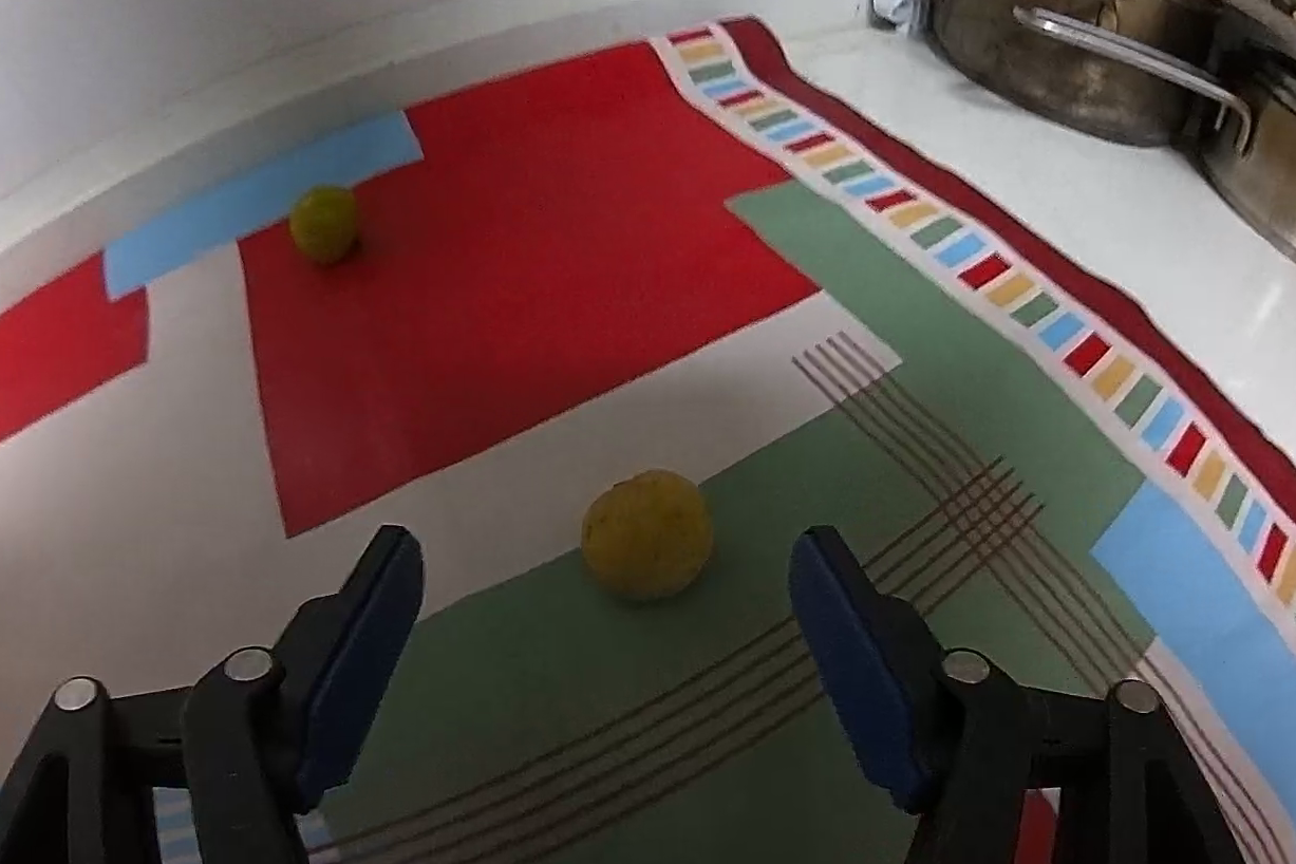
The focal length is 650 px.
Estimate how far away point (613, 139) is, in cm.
26.8
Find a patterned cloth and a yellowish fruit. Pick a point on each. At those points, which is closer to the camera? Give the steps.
Patterned cloth: pixel (493, 316), depth ≈ 20.4 cm
Yellowish fruit: pixel (644, 532), depth ≈ 12.6 cm
Comparison: 12.6 < 20.4
Closer: yellowish fruit
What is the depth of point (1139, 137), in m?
0.27
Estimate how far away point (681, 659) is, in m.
0.13
